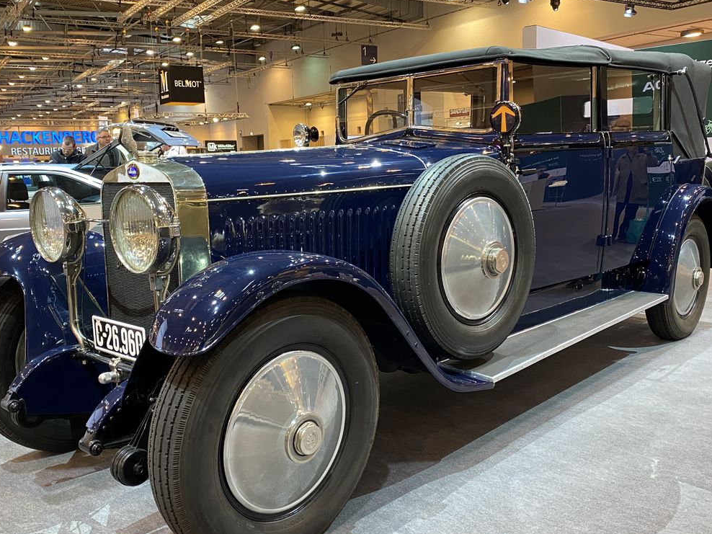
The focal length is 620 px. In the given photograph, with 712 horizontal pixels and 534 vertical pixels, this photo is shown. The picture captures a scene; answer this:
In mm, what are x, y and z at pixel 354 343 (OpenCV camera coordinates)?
(-7, 263, 2126)

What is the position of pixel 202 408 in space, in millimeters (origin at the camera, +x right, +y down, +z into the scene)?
(-437, 403, 1754)

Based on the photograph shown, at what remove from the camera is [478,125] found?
3.22 meters

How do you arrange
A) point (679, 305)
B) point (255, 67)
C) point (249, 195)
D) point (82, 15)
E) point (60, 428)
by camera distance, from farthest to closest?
point (255, 67), point (82, 15), point (679, 305), point (60, 428), point (249, 195)

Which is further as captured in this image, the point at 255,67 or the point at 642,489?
the point at 255,67

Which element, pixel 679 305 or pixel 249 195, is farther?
pixel 679 305

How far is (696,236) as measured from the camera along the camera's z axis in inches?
174

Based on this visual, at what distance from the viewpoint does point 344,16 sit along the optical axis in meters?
16.6

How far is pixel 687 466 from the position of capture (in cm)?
262

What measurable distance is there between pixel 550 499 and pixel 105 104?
3195cm

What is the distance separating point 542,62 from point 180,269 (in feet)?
7.42

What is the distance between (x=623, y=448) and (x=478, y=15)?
14140 mm

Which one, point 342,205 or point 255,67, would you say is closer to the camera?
point 342,205

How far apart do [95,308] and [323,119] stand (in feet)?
68.6

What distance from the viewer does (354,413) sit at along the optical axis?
2176 mm

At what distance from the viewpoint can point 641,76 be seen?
4.18 metres

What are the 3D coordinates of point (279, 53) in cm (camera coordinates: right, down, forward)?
(-263, -734, 2148)

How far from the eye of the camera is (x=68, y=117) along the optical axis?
35.2m

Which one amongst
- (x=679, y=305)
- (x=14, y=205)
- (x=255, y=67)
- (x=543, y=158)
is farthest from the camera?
(x=255, y=67)

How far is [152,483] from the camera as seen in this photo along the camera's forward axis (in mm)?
1755

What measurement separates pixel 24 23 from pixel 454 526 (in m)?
17.3

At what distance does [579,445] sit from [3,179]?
6187mm

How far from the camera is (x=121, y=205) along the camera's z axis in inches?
85.1
